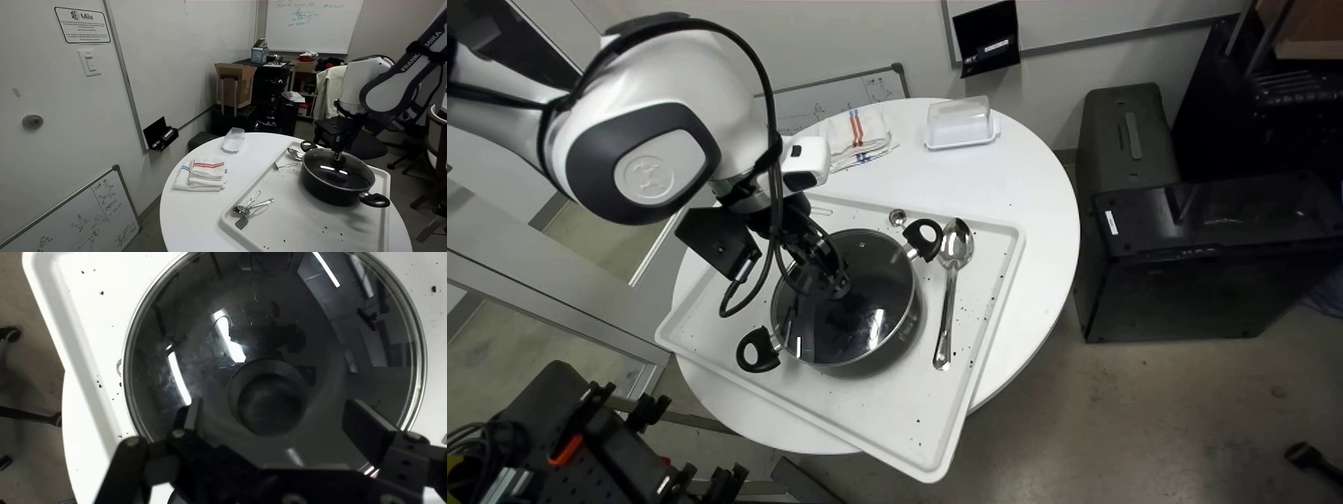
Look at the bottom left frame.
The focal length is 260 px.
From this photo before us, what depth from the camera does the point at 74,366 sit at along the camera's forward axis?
346 mm

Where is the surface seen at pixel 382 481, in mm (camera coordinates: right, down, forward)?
(50, 32, 81)

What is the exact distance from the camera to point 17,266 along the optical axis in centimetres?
111.1

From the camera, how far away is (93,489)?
0.420 meters

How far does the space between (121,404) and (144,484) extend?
306 mm

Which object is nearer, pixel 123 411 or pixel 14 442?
pixel 123 411

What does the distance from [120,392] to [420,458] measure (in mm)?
352

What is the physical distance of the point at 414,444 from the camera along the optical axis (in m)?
0.110

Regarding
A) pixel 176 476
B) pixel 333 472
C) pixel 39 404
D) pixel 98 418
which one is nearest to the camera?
pixel 333 472

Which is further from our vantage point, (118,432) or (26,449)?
(26,449)

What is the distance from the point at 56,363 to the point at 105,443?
1092 mm

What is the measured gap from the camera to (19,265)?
1.107 meters

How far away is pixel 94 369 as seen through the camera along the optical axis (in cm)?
36.4

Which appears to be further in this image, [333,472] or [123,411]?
[123,411]

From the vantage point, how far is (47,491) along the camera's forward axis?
4.876 ft

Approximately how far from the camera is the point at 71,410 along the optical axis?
1.273 feet

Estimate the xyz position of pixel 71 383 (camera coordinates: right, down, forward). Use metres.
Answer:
(-0.220, 0.007, 0.368)

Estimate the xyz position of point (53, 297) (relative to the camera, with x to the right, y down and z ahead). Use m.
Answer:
(-0.217, -0.103, 0.326)

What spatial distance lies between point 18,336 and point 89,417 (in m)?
1.164

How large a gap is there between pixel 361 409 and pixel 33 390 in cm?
156.5

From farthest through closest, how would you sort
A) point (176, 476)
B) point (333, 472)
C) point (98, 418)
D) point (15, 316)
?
point (15, 316), point (98, 418), point (176, 476), point (333, 472)

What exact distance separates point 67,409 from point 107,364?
10.6 centimetres

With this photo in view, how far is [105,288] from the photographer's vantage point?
325 millimetres
